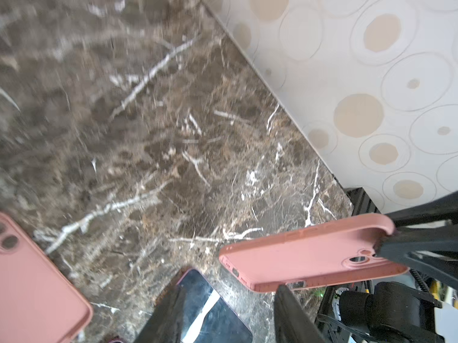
How far must I push the gripper forward so the fingertips line up with the pink phone case near x=9, y=299? A rough figure will do.
3 inches
What lateral offset separates the pink phone case near x=9, y=299 from the gripper's fingertips? A rough figure will do.
left 9 inches
The purple phone near x=217, y=337 on the left side of the tool?
yes
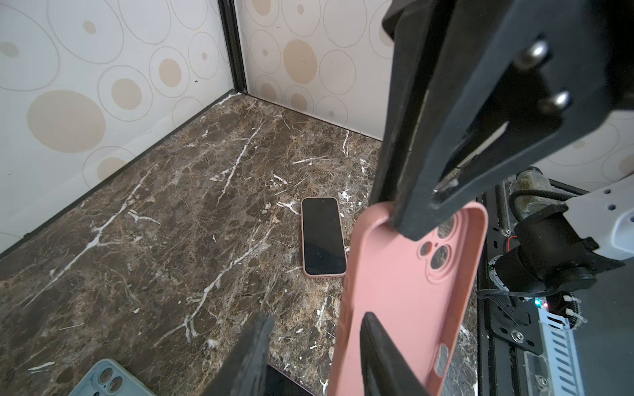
How far must I push the gripper forward so the fingertips line up with the pink phone case near x=329, y=275? A rough figure will do.
8 inches
What lateral offset separates the pink phone case near x=329, y=275 from the gripper's fingertips? A rough figure will do.
right 1 inch
